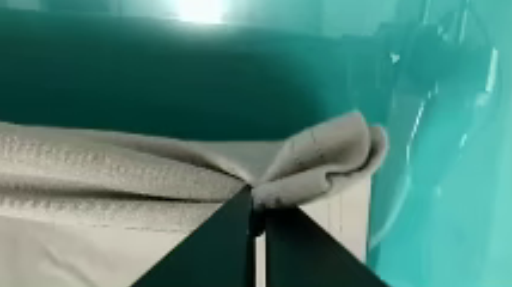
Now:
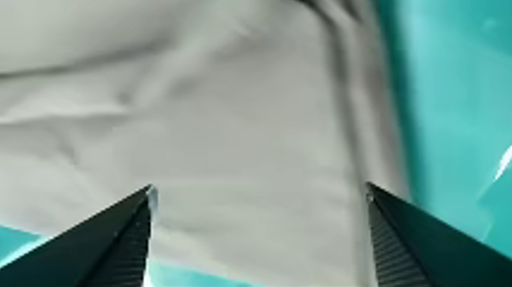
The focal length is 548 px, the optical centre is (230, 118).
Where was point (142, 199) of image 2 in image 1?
on the gripper
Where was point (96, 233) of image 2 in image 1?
on the gripper
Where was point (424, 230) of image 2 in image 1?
on the gripper
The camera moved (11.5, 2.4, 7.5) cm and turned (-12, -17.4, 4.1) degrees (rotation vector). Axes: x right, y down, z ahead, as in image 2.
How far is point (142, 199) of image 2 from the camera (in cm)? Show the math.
Match in image 1: it moves with the camera, so can't triangulate
Depth by eye ≈ 15.5 cm
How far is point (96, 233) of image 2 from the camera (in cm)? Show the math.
Match in image 1: it moves with the camera, so can't triangulate
Depth by eye ≈ 13.1 cm
